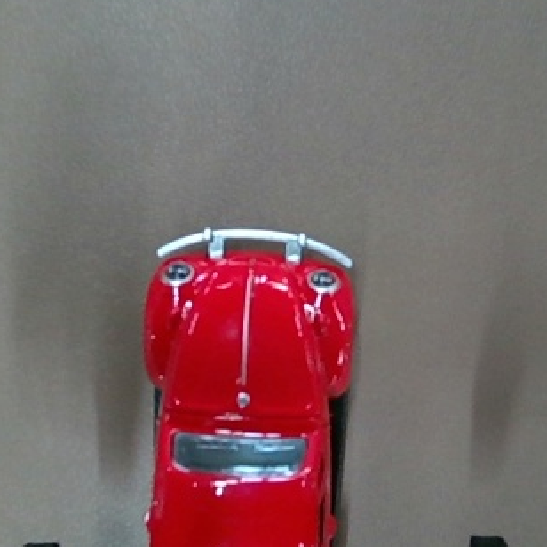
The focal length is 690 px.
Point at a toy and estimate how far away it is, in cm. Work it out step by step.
Location: (240, 483)
Endpoints: (155, 464), (336, 473)
Apparent size = √((336 − 155)² + (473 − 464)²) = 181 px
True size ≈ 3.8 cm
Distance = focal length × true size / apparent size = 690 × 3.8 / 181 = 14.5 cm
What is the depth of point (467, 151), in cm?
15.8
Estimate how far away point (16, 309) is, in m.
0.159
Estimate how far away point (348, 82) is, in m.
0.154
